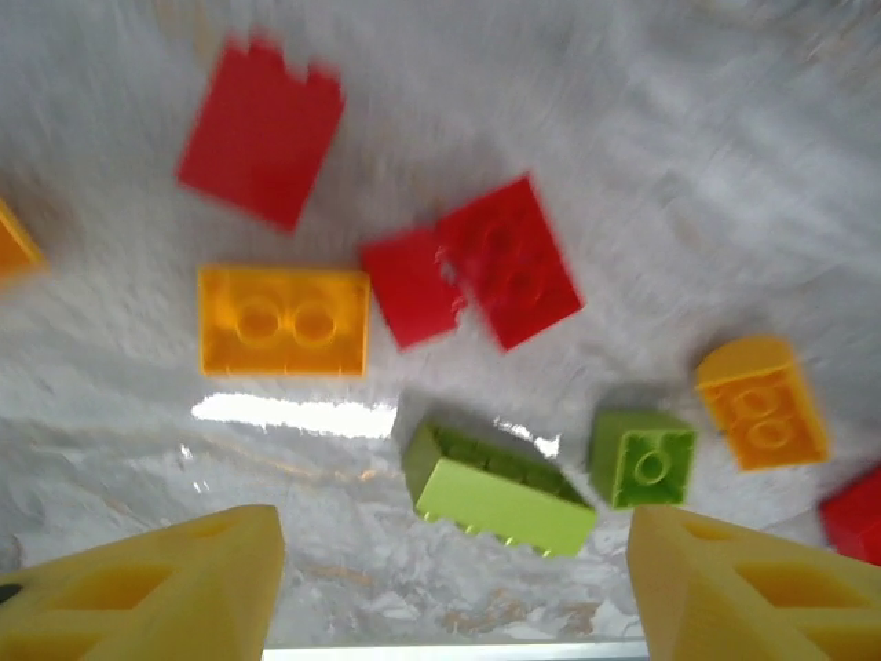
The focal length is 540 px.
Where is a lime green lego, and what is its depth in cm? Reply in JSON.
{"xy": [505, 495], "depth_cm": 17.6}
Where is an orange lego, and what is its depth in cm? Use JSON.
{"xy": [753, 389], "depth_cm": 19.7}
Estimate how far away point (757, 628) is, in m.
0.056
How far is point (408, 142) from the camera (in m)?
0.175
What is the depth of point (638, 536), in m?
0.089
